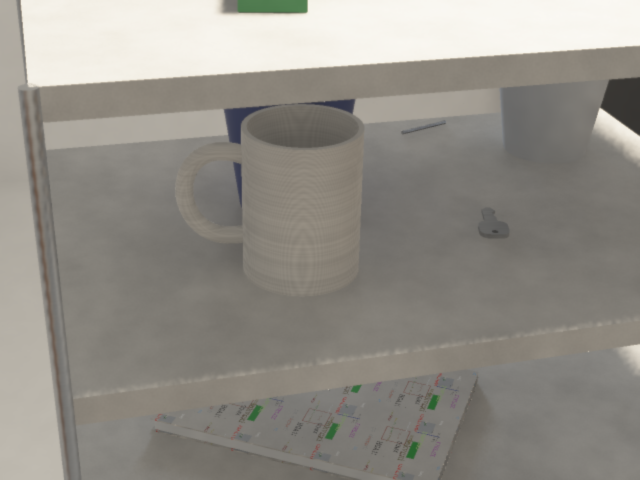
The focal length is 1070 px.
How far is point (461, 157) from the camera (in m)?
0.758
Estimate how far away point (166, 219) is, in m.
0.663
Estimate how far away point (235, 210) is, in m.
0.676
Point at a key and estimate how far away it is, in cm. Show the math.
Pixel: (492, 226)
Opposite edges: (479, 223), (504, 223)
Apparent span = 504 - 479 = 25 px
True span ≈ 1.5 cm
Distance from the camera = focal length × true span / apparent span = 1070 × 1.5 / 25 = 64.2 cm
